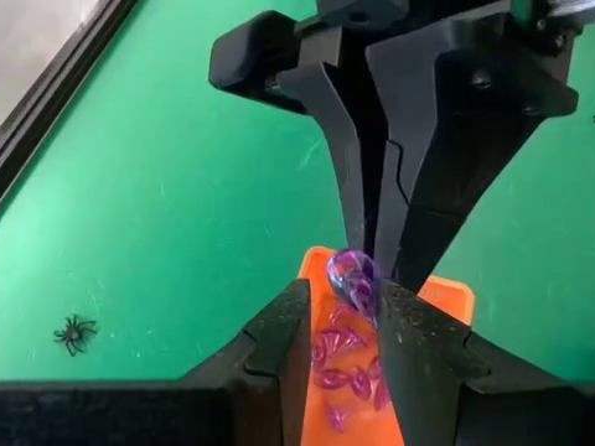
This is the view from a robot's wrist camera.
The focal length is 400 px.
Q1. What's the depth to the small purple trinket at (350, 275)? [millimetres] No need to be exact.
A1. Around 120 millimetres

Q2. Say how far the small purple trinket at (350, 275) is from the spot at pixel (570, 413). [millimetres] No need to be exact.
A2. Around 83 millimetres

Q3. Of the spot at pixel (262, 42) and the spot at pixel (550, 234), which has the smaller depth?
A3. The spot at pixel (262, 42)

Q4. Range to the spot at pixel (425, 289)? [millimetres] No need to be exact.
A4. Around 266 millimetres

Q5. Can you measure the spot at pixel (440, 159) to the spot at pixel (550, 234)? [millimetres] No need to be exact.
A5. Around 281 millimetres

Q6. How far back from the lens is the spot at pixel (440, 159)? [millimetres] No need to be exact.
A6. Around 102 millimetres

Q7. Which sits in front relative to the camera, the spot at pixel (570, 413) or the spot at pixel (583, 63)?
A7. The spot at pixel (570, 413)

